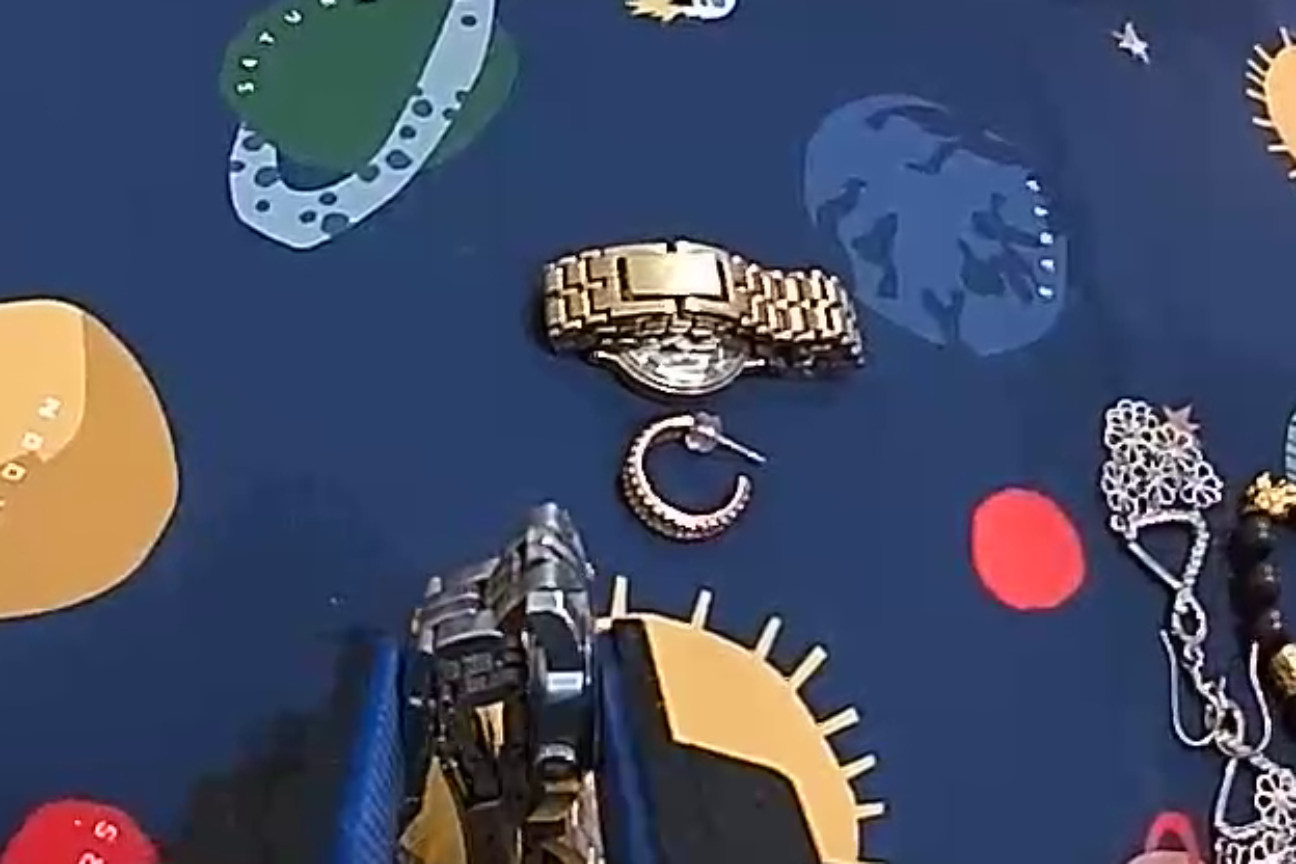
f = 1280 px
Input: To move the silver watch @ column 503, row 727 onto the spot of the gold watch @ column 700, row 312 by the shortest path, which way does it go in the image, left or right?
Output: right
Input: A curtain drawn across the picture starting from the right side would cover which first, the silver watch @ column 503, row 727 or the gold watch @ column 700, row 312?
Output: the gold watch
